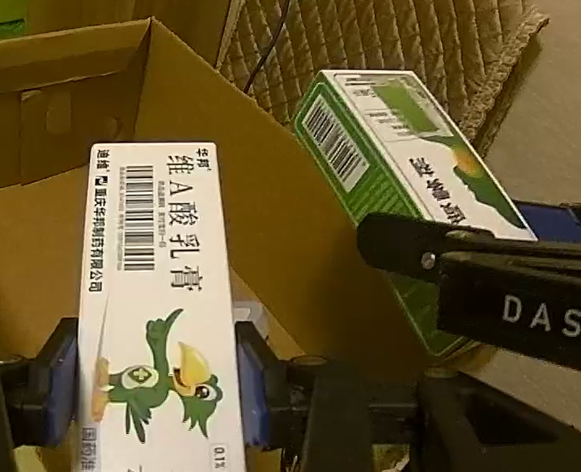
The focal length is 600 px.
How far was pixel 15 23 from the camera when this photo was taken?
0.453 metres

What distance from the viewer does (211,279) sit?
150 millimetres

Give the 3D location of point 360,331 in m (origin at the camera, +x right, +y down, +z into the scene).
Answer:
(0.042, 0.056, 0.357)

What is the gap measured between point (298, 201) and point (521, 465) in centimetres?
30.1

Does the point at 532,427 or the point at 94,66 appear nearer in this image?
the point at 532,427

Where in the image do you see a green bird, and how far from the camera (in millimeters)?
(144, 379), 131 millimeters

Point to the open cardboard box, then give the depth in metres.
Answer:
(4, 125), 0.392 metres

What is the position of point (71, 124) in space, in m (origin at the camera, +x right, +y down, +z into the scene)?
(-0.163, -0.084, 0.433)

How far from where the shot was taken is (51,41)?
37.3 centimetres

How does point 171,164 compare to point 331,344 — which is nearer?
point 171,164

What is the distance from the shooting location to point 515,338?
134 mm

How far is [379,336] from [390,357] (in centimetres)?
1.4

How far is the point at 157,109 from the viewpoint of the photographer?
0.454 m

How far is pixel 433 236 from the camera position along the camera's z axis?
177 millimetres

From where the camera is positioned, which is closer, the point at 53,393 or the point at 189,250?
the point at 53,393

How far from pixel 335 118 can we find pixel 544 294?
12.2 centimetres

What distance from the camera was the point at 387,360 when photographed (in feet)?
1.124

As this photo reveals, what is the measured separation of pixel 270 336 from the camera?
1.349 feet

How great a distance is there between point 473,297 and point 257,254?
0.934 feet
